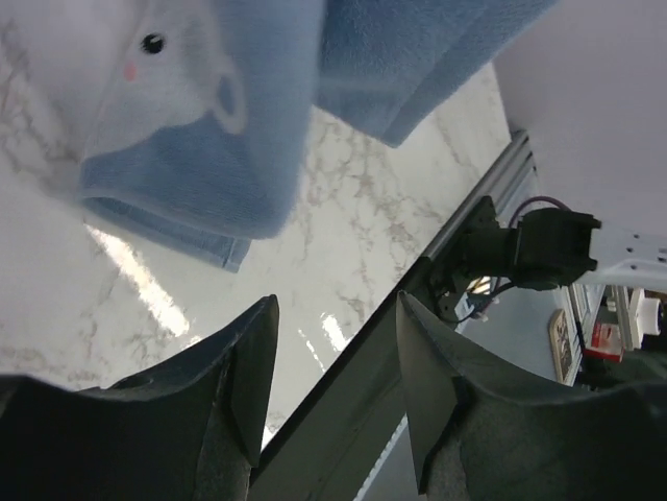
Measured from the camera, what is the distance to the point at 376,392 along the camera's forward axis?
1.368ft

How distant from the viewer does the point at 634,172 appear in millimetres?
659

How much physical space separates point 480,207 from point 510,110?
254mm

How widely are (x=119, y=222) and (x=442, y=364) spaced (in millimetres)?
227

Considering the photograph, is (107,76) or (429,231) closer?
(107,76)

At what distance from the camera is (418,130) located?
1.554 feet

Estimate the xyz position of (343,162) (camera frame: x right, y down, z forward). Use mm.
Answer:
(4, -84, 385)

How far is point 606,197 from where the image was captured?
2.327 feet

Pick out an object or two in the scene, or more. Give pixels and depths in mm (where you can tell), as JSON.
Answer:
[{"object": "marble table", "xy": [364, 220], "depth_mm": 408}, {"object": "grey-blue towel", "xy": [417, 64]}]

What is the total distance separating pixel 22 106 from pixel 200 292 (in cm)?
14.5

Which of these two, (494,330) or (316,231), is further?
(494,330)

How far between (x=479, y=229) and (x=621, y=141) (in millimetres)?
325

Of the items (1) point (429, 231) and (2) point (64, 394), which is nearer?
(2) point (64, 394)

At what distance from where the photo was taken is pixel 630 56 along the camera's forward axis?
0.573m

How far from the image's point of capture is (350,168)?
0.393 meters

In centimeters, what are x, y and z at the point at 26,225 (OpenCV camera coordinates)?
(-16.6, -1.4, 21.3)

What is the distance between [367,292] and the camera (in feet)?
1.352

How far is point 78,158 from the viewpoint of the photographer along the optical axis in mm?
230
